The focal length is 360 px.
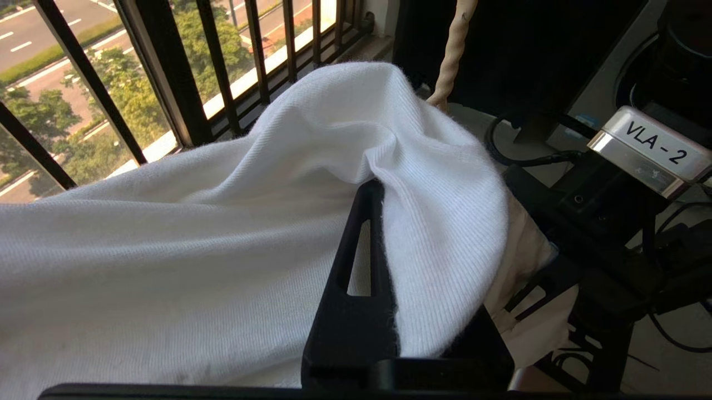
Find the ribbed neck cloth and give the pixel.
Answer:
(433,183)

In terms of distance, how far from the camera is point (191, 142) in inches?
34.99

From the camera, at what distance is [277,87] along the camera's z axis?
1.06 m
